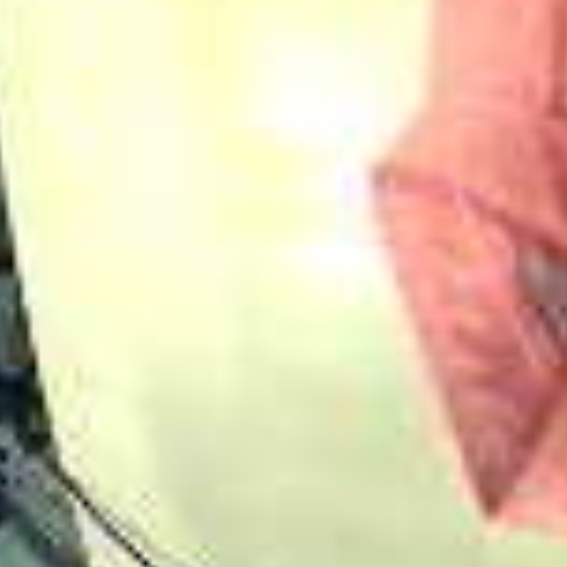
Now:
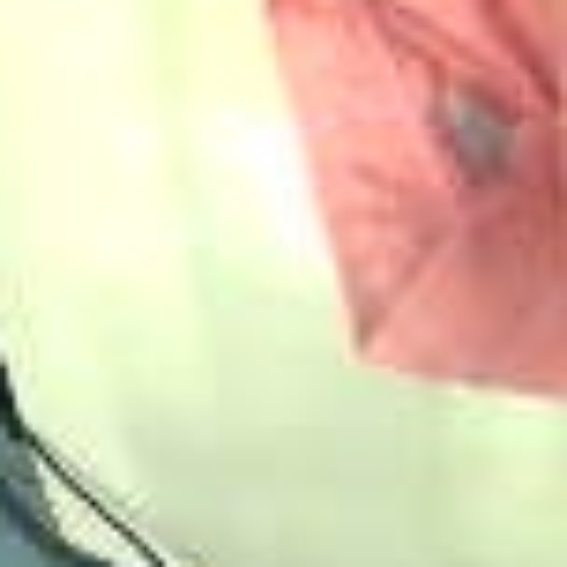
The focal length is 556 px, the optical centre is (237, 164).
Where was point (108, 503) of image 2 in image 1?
[149, 554]
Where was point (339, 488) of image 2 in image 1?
[363, 554]
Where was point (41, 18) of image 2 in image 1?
[118, 135]
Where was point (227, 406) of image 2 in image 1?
[270, 480]
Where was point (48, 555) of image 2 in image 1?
out of view
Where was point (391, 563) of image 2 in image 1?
out of view
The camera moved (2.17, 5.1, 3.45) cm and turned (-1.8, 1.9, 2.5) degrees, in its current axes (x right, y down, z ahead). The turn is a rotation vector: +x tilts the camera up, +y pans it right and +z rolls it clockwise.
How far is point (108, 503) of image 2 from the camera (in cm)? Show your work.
Same point in image 1: (149, 554)
Lens distortion: too large to triangulate
Depth ~ 33.9 cm
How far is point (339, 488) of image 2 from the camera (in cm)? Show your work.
Same point in image 1: (363, 554)
Lens distortion: too large to triangulate
Depth ~ 25.0 cm
